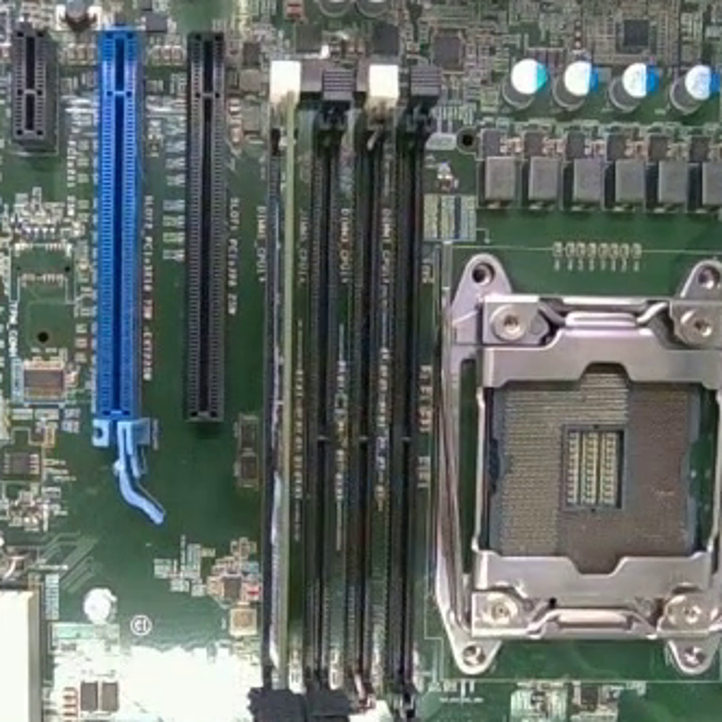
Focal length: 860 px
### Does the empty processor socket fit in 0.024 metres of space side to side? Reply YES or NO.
NO.

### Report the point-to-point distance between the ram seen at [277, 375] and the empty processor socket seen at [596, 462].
0.081 metres.

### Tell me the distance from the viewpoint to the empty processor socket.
0.209 metres.

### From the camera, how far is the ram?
0.208 metres.

